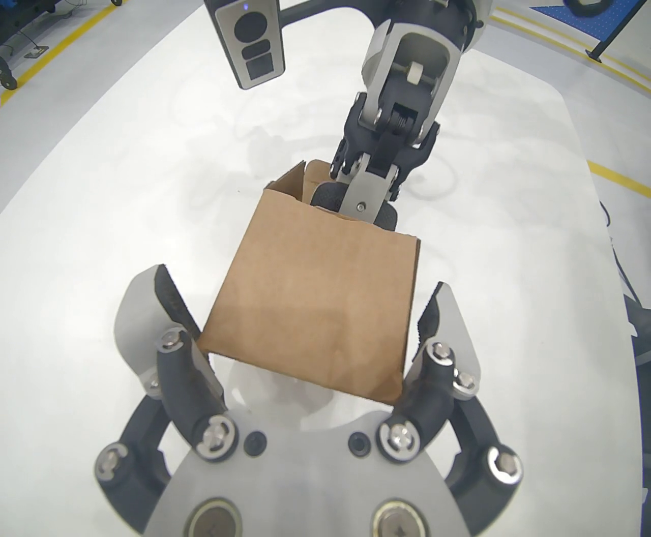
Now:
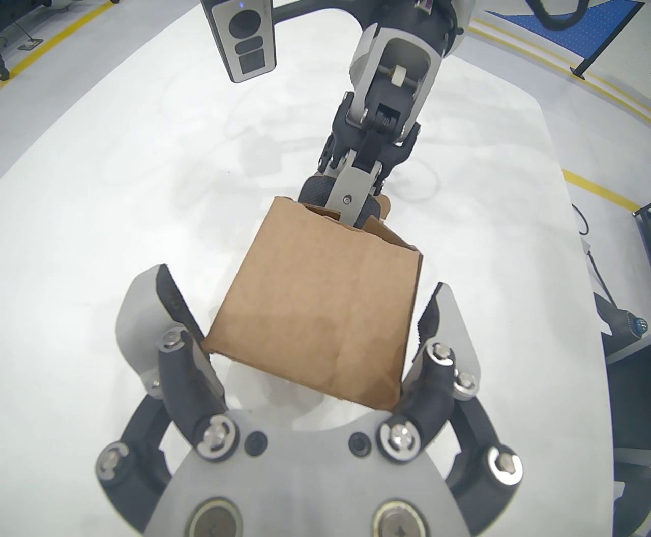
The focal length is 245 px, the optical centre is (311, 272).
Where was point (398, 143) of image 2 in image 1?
[416, 145]
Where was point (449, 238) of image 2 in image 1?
[469, 241]
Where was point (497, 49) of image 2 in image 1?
[514, 38]
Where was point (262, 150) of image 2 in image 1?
[272, 151]
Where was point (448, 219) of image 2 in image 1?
[467, 220]
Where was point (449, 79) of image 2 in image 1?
[467, 72]
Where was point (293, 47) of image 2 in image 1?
[303, 43]
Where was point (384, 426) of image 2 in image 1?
on the gripper
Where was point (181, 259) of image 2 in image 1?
[191, 266]
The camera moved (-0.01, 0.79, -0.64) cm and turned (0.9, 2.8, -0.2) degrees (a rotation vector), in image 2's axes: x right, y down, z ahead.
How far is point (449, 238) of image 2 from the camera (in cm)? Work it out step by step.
Match in image 1: (469, 241)
Lens distortion: small
Without the rotation = (469, 241) rotated by (-0.9, -2.8, 0.2) degrees = (452, 246)
Disparity in y = 246 − 238 = 8 px, too small to triangulate
Depth by eye ≈ 23.9 cm
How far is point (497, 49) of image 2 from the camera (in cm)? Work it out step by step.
Match in image 1: (514, 38)
Lens distortion: too large to triangulate
Depth by eye ≈ 186.4 cm
